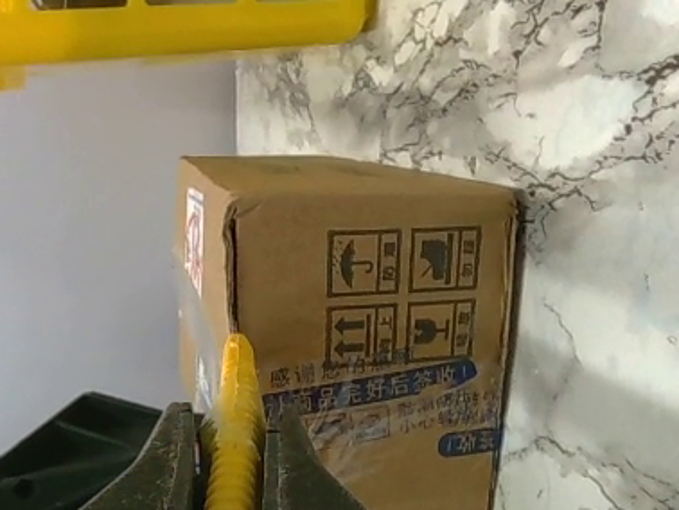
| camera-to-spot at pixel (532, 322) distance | 22.5 centimeters |
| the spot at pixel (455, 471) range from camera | 24.4 centimeters |
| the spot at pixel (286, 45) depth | 35.5 centimeters |
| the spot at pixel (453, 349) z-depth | 23.3 centimeters |
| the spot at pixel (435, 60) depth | 29.6 centimeters |
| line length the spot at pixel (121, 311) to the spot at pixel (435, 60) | 68.2 centimeters |
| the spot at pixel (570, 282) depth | 20.7 centimeters |
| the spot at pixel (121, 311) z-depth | 88.1 centimeters |
